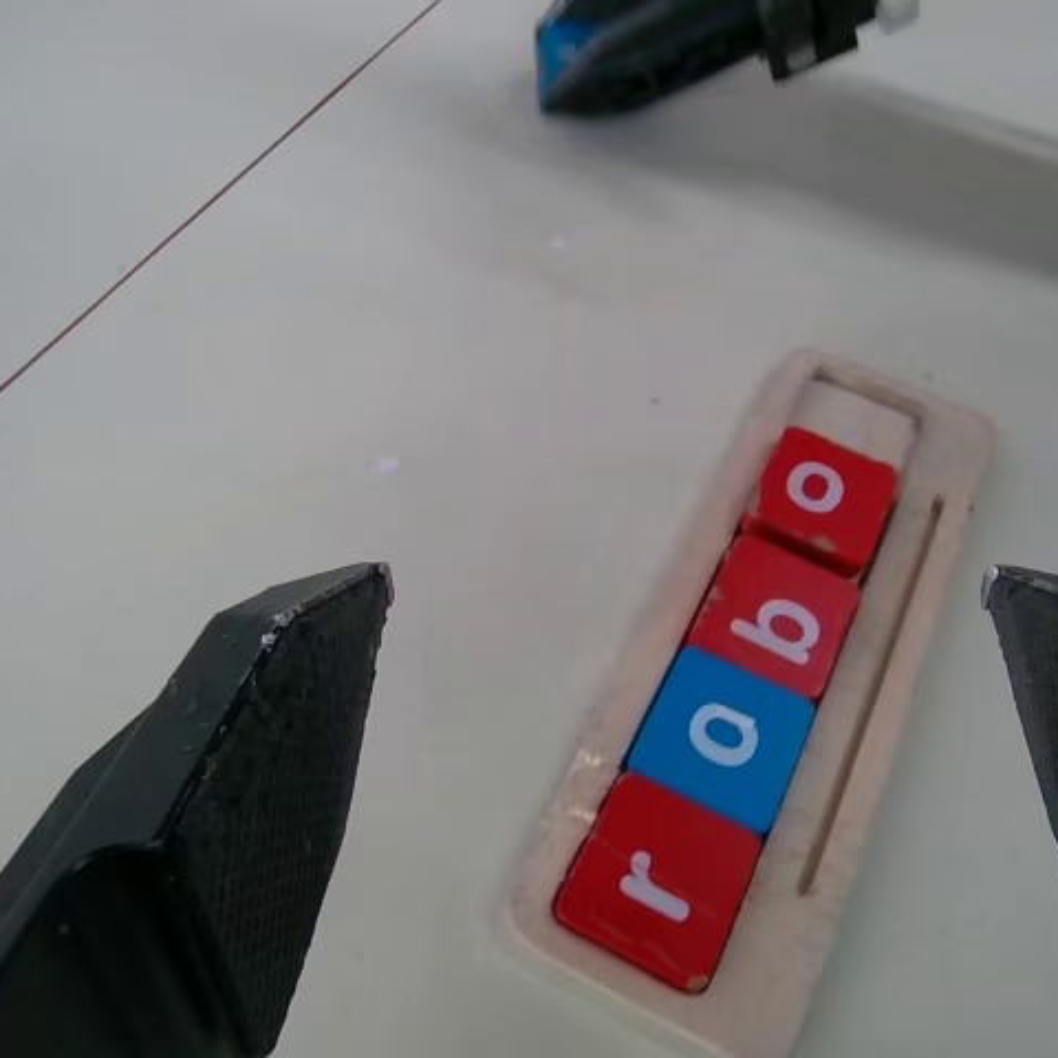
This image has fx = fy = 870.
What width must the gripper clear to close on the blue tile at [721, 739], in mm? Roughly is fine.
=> 30 millimetres
